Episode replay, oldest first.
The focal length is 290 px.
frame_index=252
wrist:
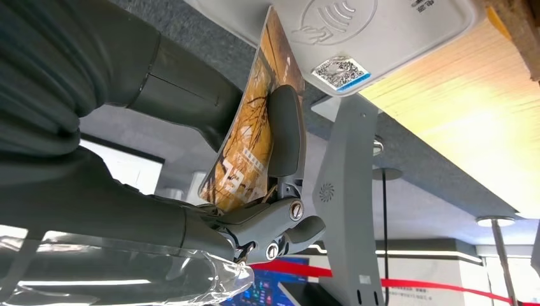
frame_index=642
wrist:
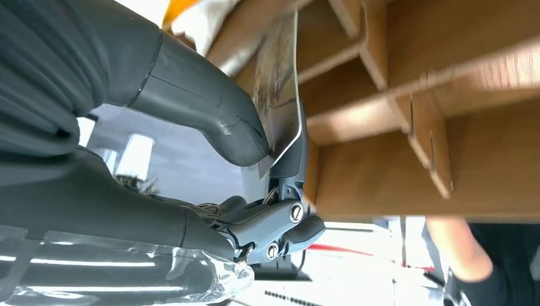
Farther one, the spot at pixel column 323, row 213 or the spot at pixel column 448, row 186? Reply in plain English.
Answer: The spot at pixel column 323, row 213 is the farther one.
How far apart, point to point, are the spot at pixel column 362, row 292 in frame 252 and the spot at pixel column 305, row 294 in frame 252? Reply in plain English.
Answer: Straight line: 233 mm.
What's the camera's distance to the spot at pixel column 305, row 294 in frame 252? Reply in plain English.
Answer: Around 1200 mm.
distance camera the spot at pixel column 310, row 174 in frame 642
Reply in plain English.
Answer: It's 255 mm away.
